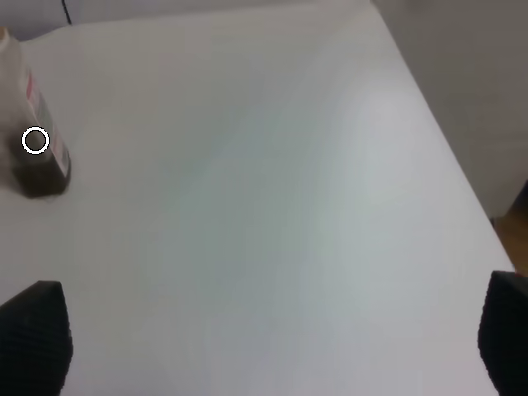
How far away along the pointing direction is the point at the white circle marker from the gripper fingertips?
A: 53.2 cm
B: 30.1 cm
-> B
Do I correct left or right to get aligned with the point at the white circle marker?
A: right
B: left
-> B
